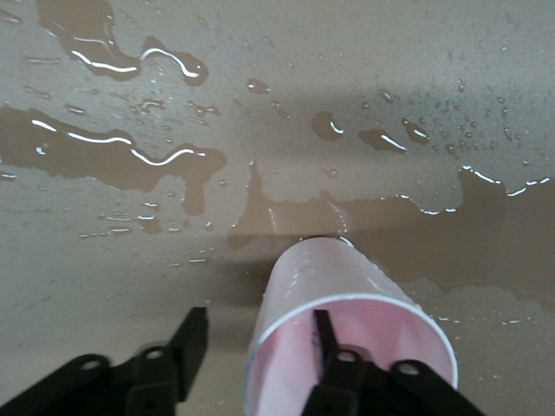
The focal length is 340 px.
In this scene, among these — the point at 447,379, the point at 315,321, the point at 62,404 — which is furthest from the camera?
the point at 315,321

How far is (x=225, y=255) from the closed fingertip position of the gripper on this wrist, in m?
0.051

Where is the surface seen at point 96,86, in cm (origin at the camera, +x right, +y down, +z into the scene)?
(-9.1, -6.3, 16.6)

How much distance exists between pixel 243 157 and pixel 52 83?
0.101 metres

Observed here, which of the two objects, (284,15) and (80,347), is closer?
(284,15)

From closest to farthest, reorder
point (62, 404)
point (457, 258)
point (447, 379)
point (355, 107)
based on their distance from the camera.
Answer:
1. point (62, 404)
2. point (447, 379)
3. point (355, 107)
4. point (457, 258)

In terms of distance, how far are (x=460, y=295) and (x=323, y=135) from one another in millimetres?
129

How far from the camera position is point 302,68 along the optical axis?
0.542ft

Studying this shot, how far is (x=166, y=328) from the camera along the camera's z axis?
0.674ft

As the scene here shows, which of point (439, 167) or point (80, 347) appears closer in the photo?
point (439, 167)

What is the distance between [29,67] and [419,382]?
0.214 m

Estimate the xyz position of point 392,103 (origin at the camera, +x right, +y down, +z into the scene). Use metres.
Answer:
(0.057, -0.055, 0.171)

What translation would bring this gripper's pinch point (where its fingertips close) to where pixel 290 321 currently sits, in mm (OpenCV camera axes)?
(16, 0, 26)

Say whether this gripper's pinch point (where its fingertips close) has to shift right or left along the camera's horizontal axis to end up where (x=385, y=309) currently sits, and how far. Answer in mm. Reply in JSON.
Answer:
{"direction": "right", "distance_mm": 64}

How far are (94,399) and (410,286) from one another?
0.550 ft

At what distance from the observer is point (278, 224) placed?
188mm

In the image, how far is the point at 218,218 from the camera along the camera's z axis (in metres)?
0.187

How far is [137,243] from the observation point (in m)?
0.190

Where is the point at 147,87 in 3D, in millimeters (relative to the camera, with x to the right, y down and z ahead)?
(-66, -62, 167)

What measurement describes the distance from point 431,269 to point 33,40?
24.0 centimetres

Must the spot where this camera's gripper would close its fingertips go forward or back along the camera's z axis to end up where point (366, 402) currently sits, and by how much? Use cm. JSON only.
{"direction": "back", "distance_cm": 6.0}

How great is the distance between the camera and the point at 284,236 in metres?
0.190

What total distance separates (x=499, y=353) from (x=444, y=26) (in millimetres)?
199

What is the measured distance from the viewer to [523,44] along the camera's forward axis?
0.164m

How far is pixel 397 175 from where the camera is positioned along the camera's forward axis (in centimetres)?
18.1

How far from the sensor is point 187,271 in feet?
0.640
